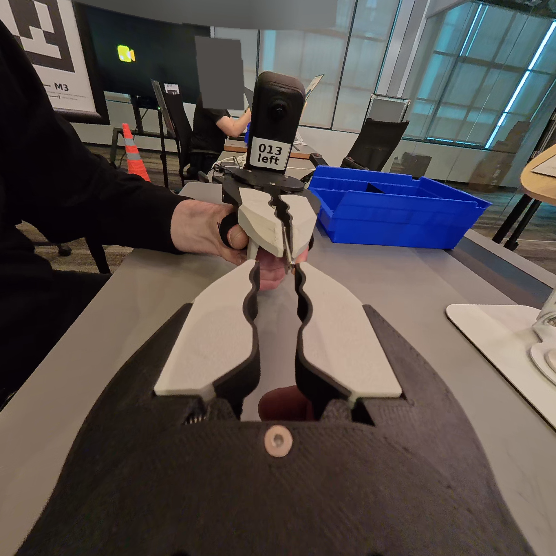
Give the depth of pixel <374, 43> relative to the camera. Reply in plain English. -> Somewhere near 3.97 meters.
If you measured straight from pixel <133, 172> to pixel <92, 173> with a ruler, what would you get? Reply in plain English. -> I get 2.51 meters.
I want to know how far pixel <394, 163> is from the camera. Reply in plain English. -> About 4.61 meters.
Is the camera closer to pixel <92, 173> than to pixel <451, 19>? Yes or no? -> Yes
